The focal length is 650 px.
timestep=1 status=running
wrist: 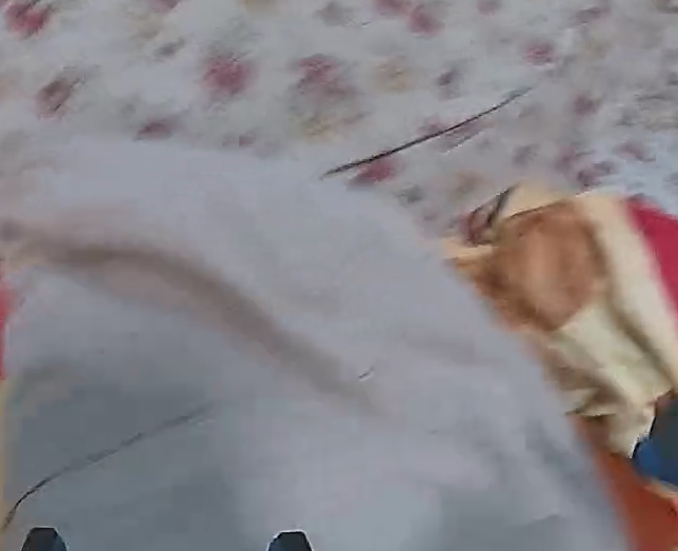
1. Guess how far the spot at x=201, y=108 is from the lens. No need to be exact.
356 mm.
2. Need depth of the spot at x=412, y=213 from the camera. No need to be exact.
464 mm.
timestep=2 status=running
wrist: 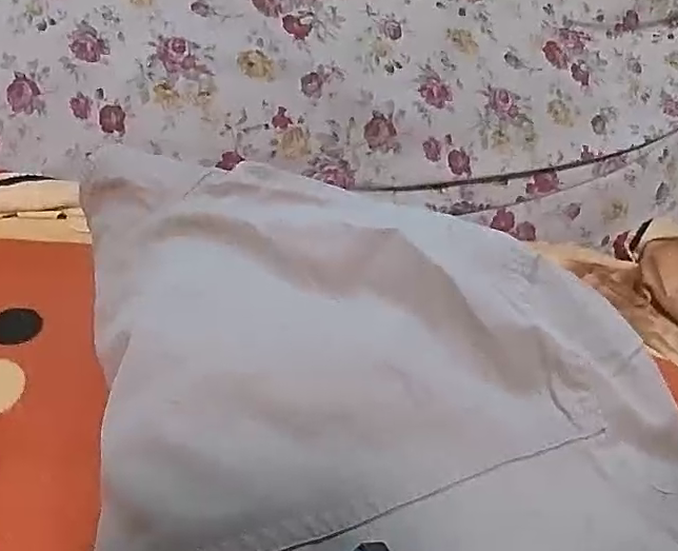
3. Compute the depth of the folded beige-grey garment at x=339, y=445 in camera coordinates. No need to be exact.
181 mm.
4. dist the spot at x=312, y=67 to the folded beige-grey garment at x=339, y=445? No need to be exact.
353 mm.
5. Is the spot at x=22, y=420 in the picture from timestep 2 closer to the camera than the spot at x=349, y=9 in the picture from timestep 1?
Yes.
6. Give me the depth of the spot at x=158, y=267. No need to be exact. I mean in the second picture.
233 mm.
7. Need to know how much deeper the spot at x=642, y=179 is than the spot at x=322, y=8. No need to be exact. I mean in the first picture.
133 mm.
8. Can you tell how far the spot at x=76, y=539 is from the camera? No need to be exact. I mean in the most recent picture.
198 mm.
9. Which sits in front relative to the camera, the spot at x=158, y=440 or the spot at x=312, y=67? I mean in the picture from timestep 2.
The spot at x=158, y=440.
